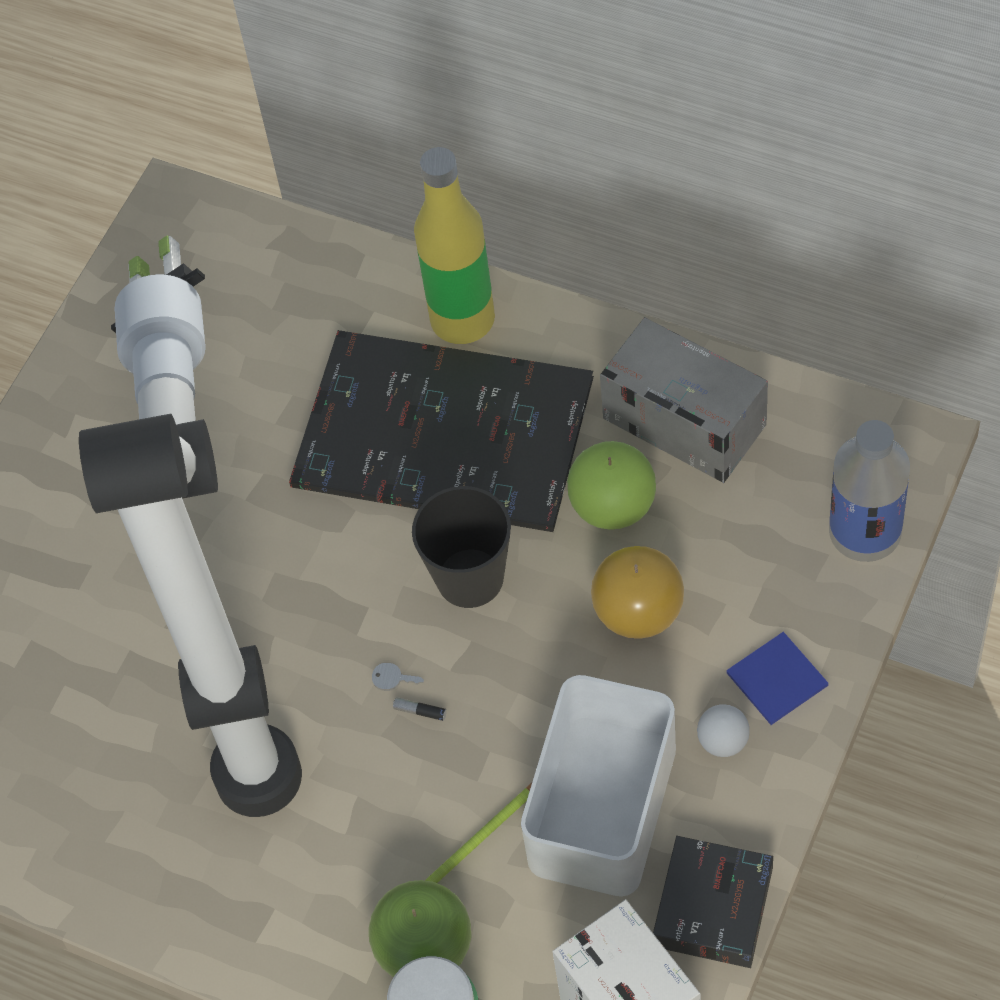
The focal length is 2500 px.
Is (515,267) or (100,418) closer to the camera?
(100,418)

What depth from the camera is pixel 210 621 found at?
1.791m

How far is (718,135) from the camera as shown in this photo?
2343 mm

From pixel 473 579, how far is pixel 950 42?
1.984 ft

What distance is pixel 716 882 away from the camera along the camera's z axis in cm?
196.6

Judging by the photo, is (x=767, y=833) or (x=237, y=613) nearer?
(x=767, y=833)

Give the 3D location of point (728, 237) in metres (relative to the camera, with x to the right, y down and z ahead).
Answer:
(0.227, -0.260, 2.475)

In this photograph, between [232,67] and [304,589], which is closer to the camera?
[304,589]

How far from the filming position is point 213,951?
199.9 cm

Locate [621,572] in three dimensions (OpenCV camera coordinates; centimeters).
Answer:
(10.1, 6.0, 206.4)

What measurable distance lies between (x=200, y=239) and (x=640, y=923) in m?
0.863

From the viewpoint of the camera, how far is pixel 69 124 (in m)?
3.616

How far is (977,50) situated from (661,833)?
706mm

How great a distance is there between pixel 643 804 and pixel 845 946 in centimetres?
96.0

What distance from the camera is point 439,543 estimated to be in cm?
213.7

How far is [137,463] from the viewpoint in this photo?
1594mm

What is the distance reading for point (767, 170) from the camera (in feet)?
7.732
